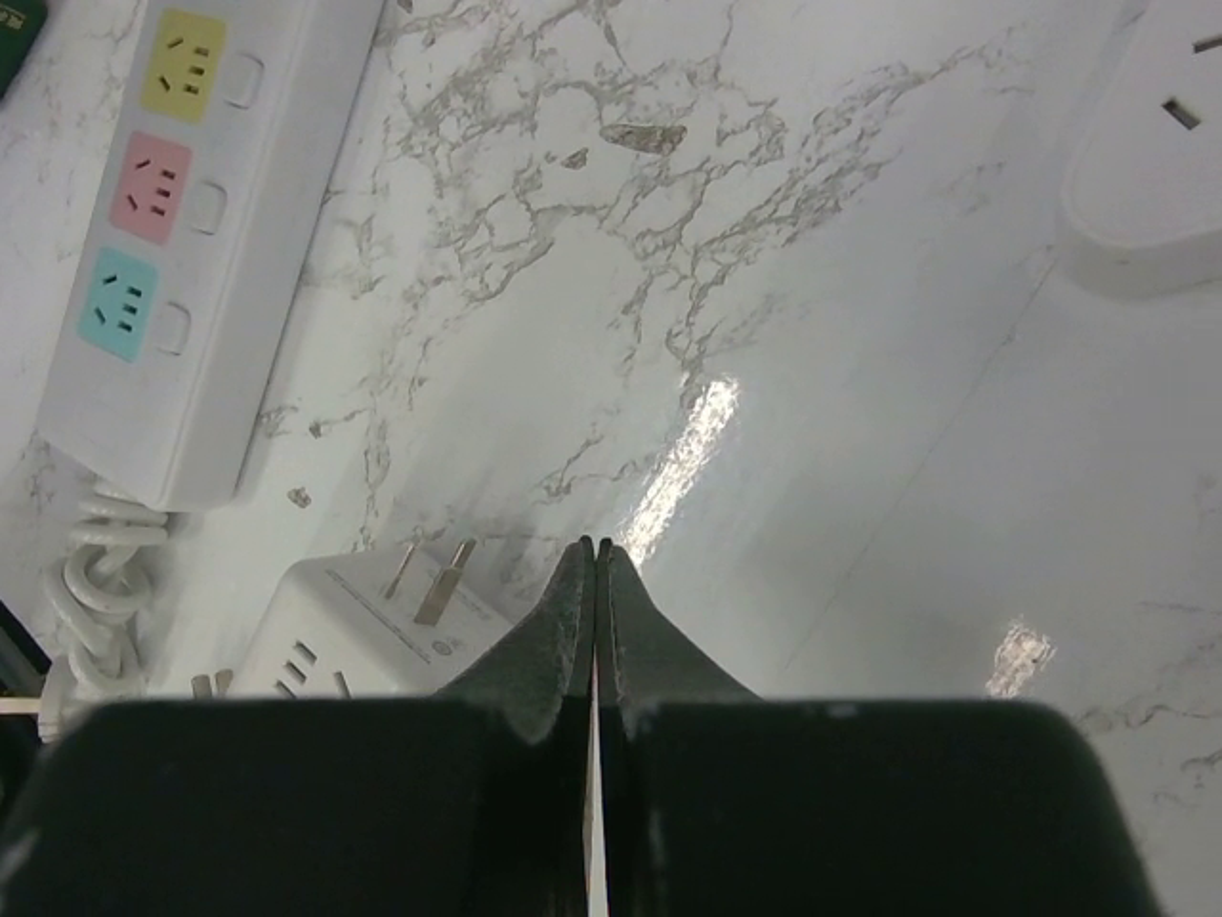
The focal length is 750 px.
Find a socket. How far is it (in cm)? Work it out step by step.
Location: (155, 172)
Opposite edges: (137, 235), (164, 139)
Size in pixels = sqrt((164 - 137)**2 + (235 - 139)**2) = 100 px
Actual size ~ 3.4 cm
Depth = focal length * actual size / size in pixels = 750 * 3.4 / 100 = 25.5 cm
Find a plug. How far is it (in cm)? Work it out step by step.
Location: (375, 621)
Opposite edges: (255, 632), (497, 613)
Size in pixels = sqrt((497 - 255)**2 + (632 - 613)**2) = 243 px
Actual size ~ 6.5 cm
Depth = focal length * actual size / size in pixels = 750 * 6.5 / 243 = 20.1 cm
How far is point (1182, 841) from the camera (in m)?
0.16
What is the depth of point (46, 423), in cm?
27.5
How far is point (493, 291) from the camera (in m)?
0.23
